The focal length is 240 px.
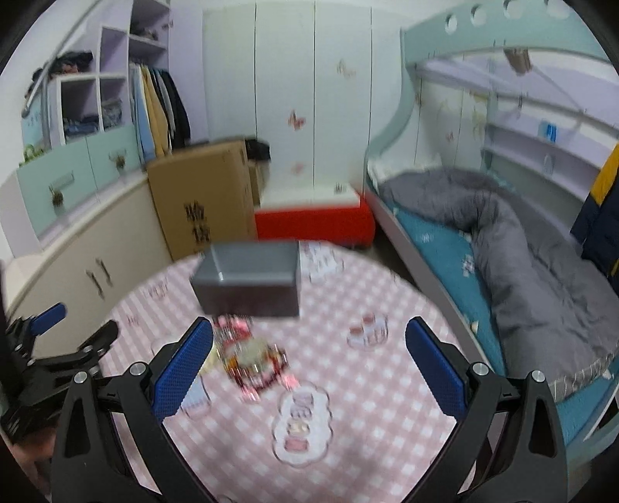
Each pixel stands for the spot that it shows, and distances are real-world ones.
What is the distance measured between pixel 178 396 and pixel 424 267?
1.005 m

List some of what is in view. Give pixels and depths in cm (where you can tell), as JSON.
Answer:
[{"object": "round pink checked table", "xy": [367, 387], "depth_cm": 22.9}, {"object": "red bench", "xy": [313, 220], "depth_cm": 148.3}, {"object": "tall cardboard carton", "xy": [200, 201], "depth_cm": 99.2}, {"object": "grey open box", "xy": [250, 281]}, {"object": "grey duvet", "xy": [522, 262]}]

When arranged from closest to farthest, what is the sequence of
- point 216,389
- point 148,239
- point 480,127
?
point 216,389 → point 148,239 → point 480,127

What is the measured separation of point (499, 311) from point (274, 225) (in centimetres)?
127.7

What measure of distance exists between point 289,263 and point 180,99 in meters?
1.507

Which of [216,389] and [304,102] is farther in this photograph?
[304,102]

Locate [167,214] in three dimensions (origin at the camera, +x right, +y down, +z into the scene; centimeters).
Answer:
(-68.3, -18.2, 100.6)

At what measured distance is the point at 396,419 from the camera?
192 mm

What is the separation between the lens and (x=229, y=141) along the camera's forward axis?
114.1 cm

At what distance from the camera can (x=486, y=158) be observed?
5.177ft

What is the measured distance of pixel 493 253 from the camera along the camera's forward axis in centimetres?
65.7

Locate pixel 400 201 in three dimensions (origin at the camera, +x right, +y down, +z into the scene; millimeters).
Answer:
(523, -287, 1272)

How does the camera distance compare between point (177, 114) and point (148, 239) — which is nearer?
point (148, 239)

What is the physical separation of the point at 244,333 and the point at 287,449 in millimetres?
163

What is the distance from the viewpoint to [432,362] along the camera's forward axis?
78 millimetres

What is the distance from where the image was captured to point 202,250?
113.6cm

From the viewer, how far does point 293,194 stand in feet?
5.260

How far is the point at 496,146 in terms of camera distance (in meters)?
1.398
